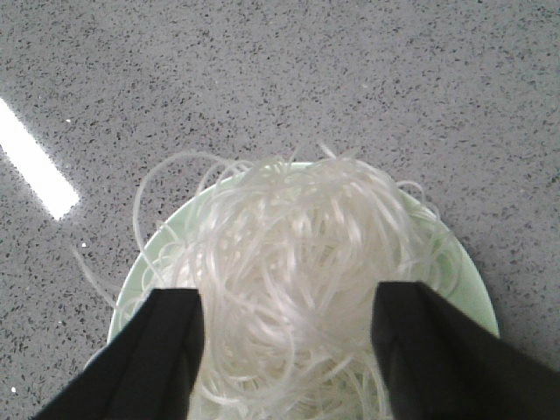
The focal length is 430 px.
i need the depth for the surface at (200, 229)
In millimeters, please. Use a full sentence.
In this image, the depth of the surface at (200, 229) is roughly 229 mm.

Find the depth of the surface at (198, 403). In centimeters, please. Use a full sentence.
Looking through the camera, the surface at (198, 403) is about 18.7 cm away.

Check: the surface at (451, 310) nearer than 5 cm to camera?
no

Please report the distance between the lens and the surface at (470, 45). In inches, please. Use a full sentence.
The z-distance from the camera to the surface at (470, 45) is 10.7 in.

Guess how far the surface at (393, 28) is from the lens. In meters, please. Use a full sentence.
The distance between the lens and the surface at (393, 28) is 0.286 m.

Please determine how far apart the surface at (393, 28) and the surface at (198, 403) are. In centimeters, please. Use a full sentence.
Measured point to point, the surface at (393, 28) and the surface at (198, 403) are 25.0 cm apart.

